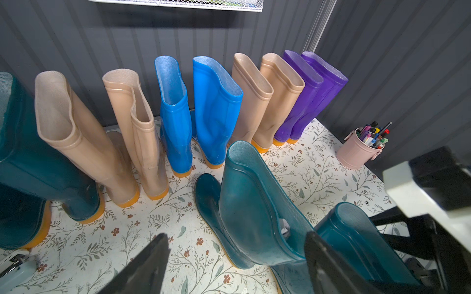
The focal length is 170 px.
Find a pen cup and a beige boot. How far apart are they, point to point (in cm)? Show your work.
Pen cup: pixel (355, 153), depth ≈ 57.0 cm
Beige boot: pixel (133, 112), depth ≈ 25.2 cm
Gap in the image plane ≈ 57.7 cm
Depth gap = 57.0 - 25.2 = 31.8 cm
Straight-line distance = sqrt(gap in the image plane^2 + depth gap^2) = sqrt(57.7^2 + 31.8^2) = 65.9 cm
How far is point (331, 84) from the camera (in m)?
0.46
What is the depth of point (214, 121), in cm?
40.3
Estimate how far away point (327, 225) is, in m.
0.20
